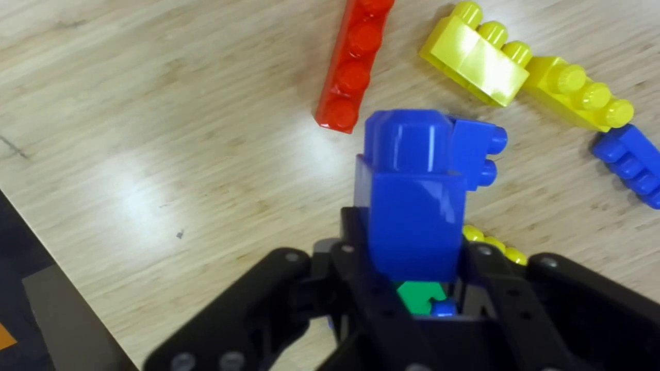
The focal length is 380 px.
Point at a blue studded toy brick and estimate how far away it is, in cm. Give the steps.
Pixel: (480, 138)
Edges: (468, 190), (479, 121)
Apparent span = √((479 - 468)² + (190 - 121)²) = 70 px
Physical span ≈ 6.3 cm
Distance = focal length × physical span / apparent span = 380 × 6.3 / 70 = 34.2 cm
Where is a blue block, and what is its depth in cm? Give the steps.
Pixel: (409, 187)
Edges: (408, 280), (412, 110)
Apparent span = √((412 - 408)² + (280 - 110)²) = 170 px
Physical span ≈ 5.9 cm
Distance = focal length × physical span / apparent span = 380 × 5.9 / 170 = 13.2 cm
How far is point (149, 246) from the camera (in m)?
0.392
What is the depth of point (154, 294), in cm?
41.0
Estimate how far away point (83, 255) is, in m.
0.387
